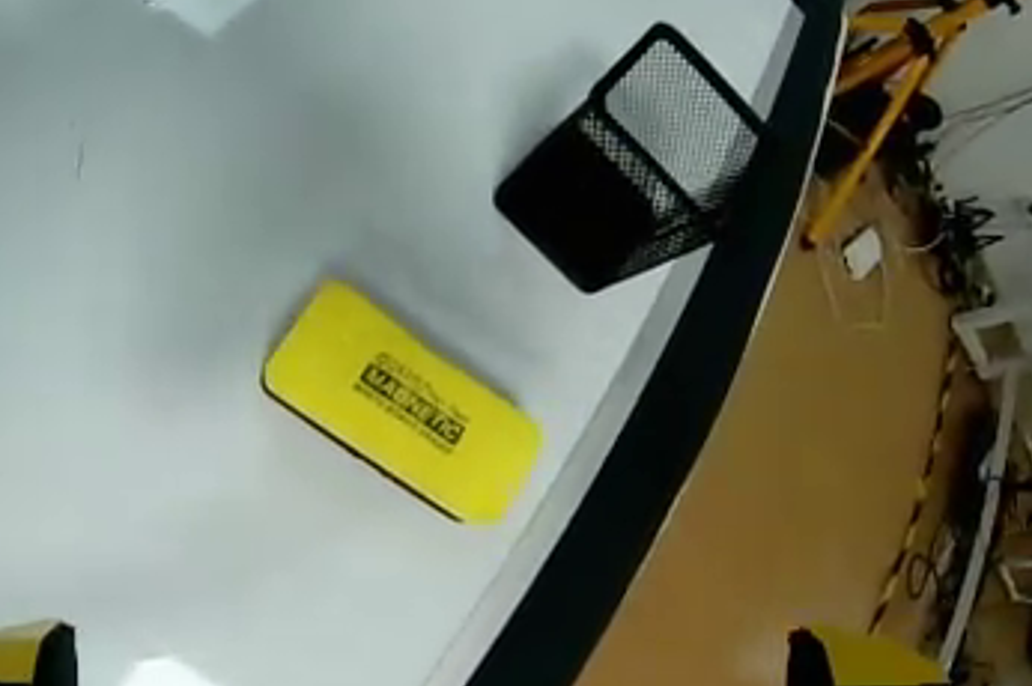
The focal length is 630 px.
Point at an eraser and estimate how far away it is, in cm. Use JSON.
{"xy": [404, 401], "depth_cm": 24.1}
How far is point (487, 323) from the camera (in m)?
0.285
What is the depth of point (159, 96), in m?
0.251
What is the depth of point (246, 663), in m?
0.227
